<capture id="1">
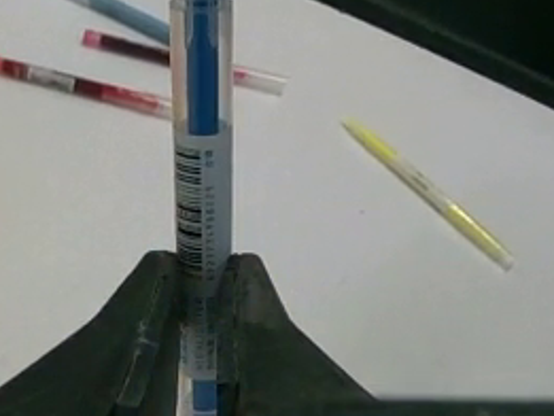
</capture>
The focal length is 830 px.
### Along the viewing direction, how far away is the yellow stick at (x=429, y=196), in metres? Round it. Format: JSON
{"result_m": 0.55}

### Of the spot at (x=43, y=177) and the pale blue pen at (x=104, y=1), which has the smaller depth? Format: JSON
{"result": "spot at (x=43, y=177)"}

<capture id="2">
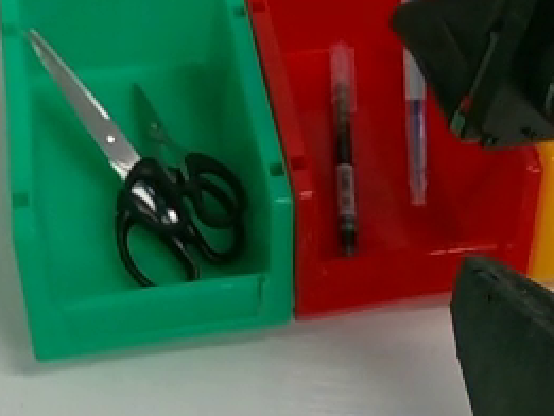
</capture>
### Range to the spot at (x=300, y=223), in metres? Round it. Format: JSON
{"result_m": 0.36}

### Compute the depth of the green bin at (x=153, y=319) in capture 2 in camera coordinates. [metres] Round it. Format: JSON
{"result_m": 0.36}

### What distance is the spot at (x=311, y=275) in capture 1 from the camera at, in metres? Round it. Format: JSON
{"result_m": 0.48}

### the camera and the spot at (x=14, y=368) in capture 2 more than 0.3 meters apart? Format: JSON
{"result": true}

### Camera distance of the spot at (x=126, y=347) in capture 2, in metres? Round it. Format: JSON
{"result_m": 0.39}

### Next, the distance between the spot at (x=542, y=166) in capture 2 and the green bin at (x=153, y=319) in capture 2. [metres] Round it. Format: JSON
{"result_m": 0.19}

